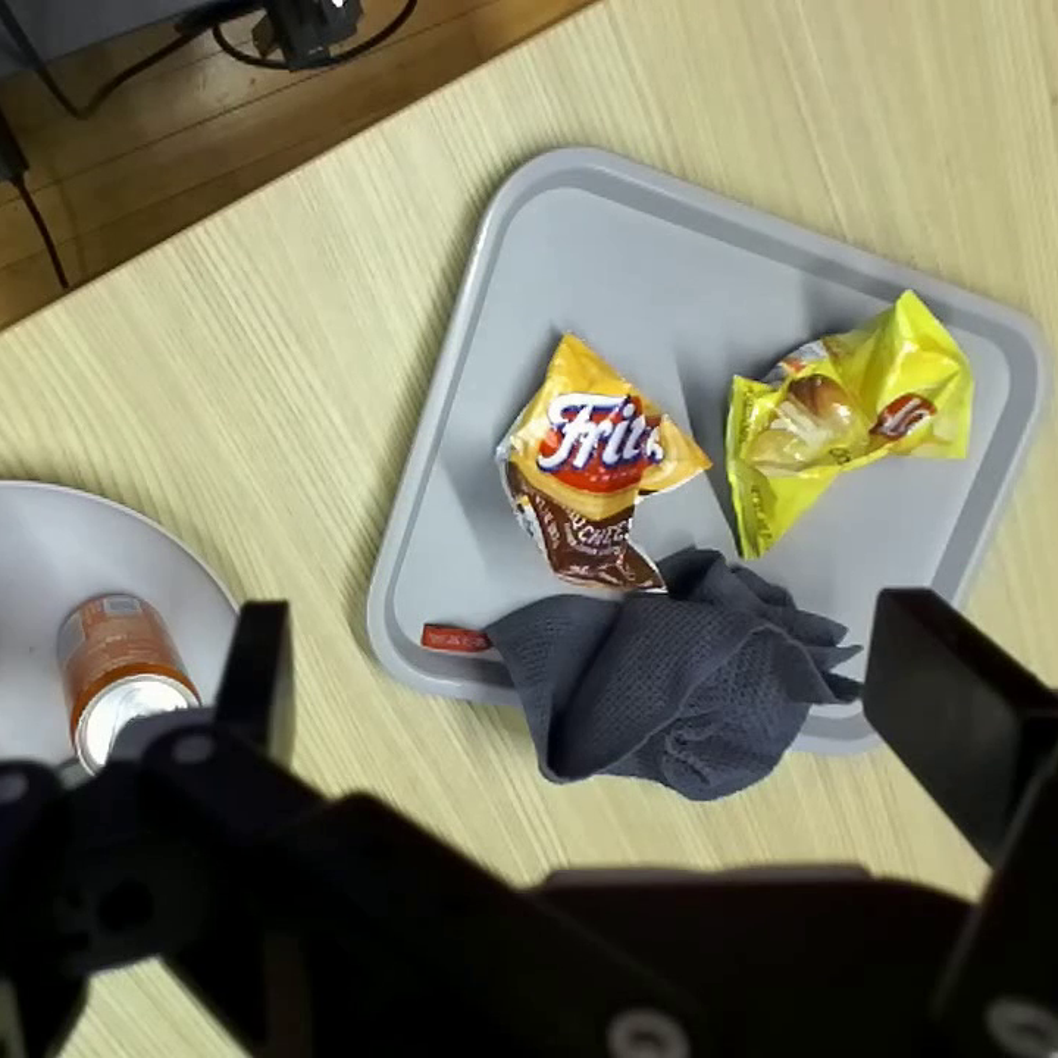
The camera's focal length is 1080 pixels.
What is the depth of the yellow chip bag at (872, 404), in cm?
60.1
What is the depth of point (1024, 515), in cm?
73.5
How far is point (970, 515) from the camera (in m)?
0.718
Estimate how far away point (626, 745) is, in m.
0.590
